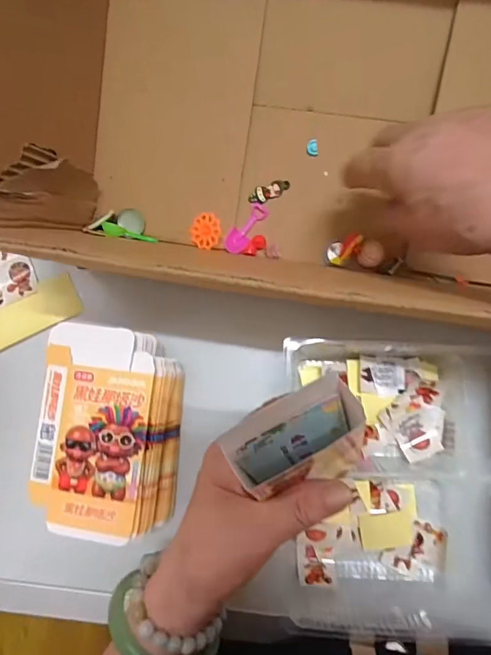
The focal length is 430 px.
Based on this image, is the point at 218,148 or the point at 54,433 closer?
the point at 54,433

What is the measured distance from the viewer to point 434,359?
14.23 inches

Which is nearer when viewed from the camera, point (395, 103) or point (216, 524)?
point (216, 524)

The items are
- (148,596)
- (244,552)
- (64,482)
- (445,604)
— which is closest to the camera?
(244,552)

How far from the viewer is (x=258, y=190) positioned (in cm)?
37.1

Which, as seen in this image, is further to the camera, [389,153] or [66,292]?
[66,292]

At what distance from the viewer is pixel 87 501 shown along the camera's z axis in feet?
0.988

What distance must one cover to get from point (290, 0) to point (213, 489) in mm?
377

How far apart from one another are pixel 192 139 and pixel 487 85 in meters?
0.243

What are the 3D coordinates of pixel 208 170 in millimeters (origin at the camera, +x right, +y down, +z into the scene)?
(-32, -137, 373)

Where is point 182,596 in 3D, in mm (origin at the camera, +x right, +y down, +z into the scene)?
(-34, 147, 233)

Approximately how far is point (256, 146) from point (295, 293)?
0.190 m

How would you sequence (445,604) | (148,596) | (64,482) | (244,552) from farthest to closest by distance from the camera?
1. (445,604)
2. (64,482)
3. (148,596)
4. (244,552)

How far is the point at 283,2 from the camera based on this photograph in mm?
348

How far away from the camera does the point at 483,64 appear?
33.8cm

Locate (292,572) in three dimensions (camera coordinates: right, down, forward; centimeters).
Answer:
(3.8, 19.6, 34.1)

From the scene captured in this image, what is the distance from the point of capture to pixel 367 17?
34.4cm

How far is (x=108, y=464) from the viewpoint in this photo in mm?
302

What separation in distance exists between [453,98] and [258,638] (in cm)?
45.4

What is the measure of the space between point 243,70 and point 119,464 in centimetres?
33.0

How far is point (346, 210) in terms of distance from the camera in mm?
366

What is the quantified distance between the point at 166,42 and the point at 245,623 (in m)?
0.473

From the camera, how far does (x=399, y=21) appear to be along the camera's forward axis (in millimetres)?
341
